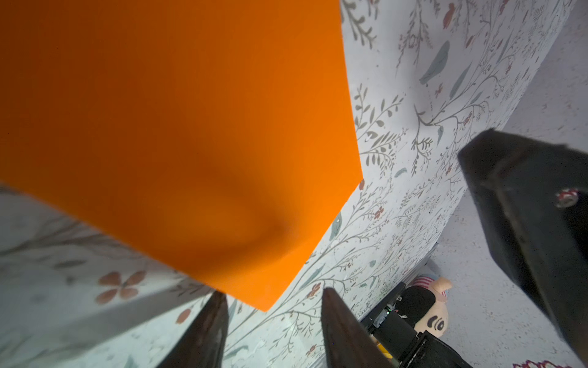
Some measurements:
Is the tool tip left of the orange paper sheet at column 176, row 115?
no
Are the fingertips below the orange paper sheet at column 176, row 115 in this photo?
yes
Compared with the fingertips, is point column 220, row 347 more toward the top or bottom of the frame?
bottom
